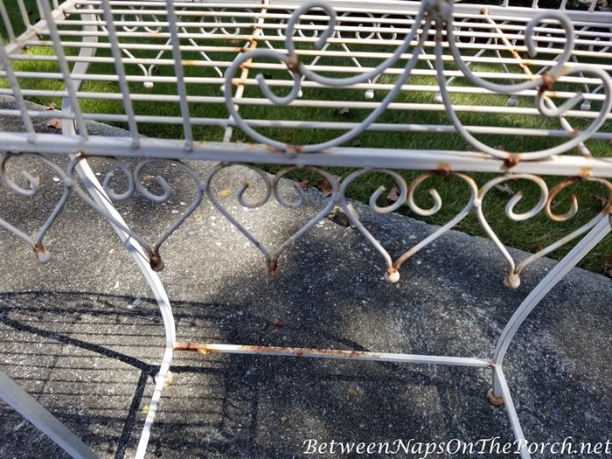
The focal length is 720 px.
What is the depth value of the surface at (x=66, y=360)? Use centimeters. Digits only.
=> 90.6
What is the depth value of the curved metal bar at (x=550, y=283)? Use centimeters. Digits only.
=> 74.8
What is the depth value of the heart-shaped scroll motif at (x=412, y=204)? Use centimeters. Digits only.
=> 60.7
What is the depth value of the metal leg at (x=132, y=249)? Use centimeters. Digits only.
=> 73.8
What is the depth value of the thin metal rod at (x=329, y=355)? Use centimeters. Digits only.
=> 86.1
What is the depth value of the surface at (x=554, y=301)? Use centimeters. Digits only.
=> 102.0
